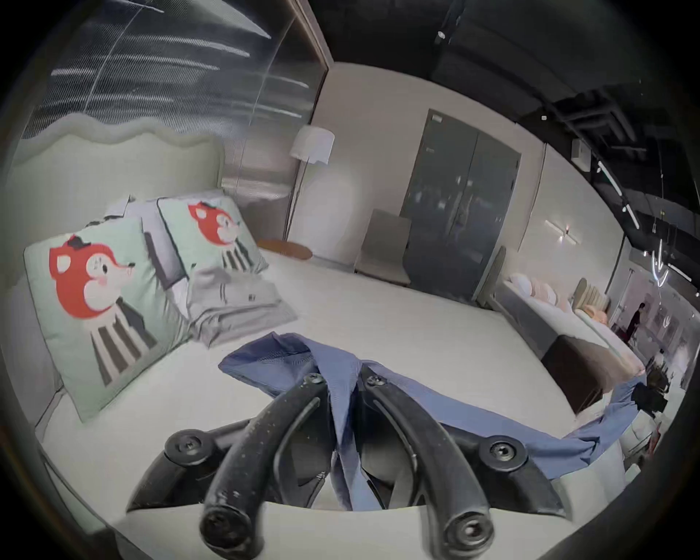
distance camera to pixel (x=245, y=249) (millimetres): 779
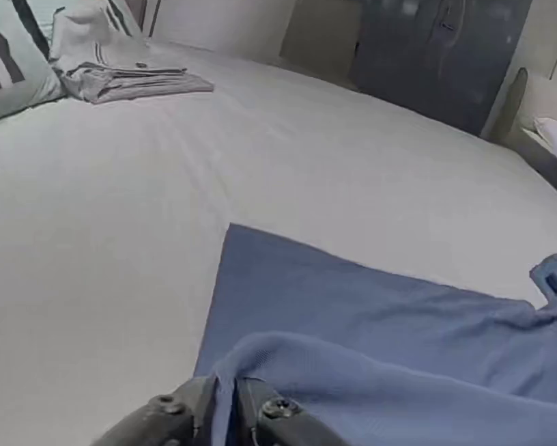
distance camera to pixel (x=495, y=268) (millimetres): 515
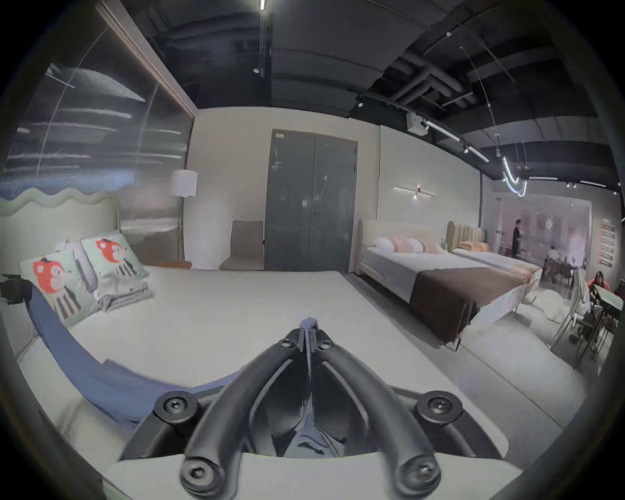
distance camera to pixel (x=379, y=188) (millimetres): 2996
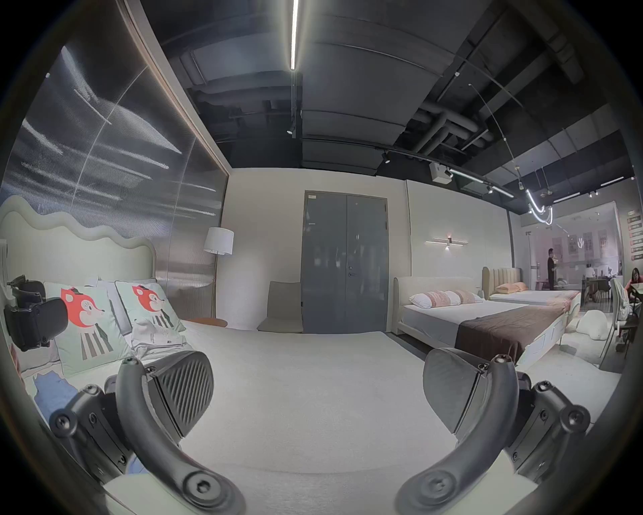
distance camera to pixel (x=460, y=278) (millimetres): 2994
